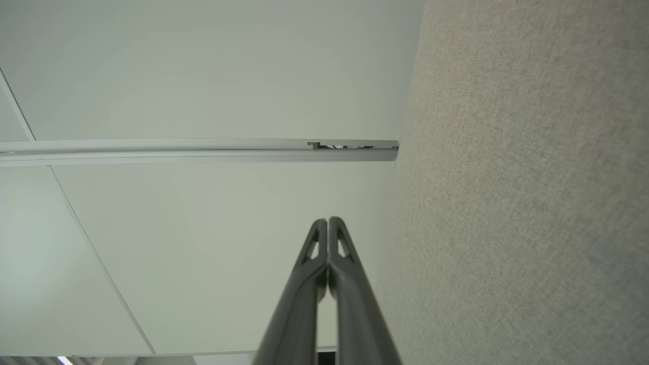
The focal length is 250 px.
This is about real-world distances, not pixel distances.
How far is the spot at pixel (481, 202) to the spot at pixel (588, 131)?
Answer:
8.3 centimeters
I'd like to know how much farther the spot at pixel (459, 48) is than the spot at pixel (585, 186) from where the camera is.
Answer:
11.2 centimeters
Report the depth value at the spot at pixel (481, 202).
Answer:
19.1 centimeters
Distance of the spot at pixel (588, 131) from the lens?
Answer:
11.6 centimeters
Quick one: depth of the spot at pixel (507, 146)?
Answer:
16.8 centimeters
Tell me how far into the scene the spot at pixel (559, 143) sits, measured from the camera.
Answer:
13.1 centimeters
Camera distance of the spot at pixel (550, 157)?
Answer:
13.6 centimeters
